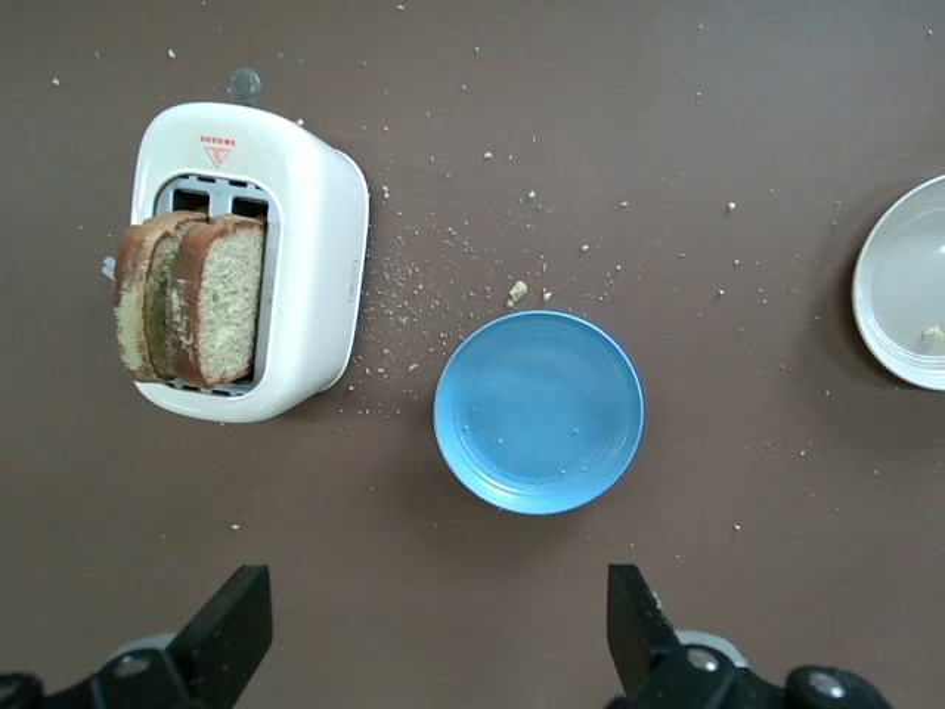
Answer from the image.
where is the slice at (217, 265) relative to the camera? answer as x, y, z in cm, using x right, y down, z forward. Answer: -15.6, -5.7, 34.2
